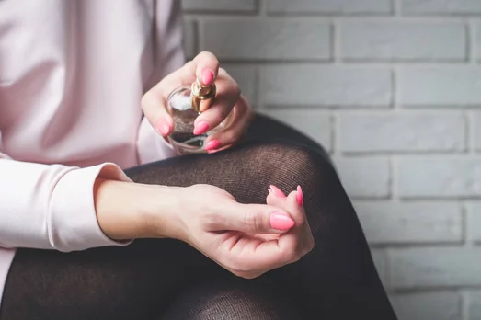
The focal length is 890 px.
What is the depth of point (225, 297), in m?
0.99
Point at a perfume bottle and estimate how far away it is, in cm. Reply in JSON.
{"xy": [188, 115], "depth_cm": 107.6}
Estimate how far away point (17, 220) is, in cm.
99.4
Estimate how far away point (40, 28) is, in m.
1.22
